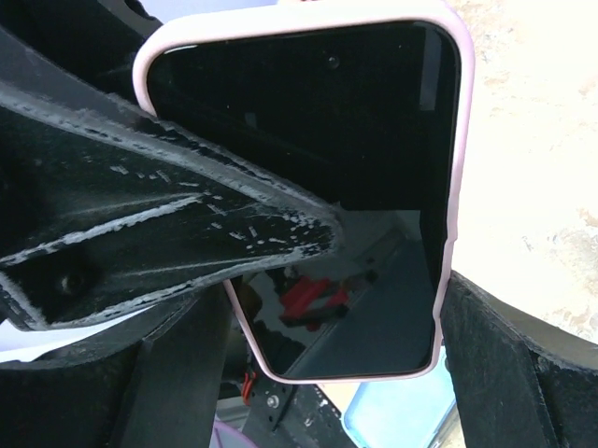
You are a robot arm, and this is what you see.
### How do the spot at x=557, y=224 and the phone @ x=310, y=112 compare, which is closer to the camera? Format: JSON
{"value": "phone @ x=310, y=112"}

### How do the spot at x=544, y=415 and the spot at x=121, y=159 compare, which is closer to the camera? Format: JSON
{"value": "spot at x=544, y=415"}

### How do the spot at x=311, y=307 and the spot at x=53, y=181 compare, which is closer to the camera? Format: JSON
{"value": "spot at x=53, y=181"}

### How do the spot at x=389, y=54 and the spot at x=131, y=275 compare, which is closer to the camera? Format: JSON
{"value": "spot at x=389, y=54"}

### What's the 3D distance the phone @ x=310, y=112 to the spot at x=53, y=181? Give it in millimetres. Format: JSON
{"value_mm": 61}

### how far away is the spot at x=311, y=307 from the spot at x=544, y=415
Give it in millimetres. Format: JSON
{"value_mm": 77}

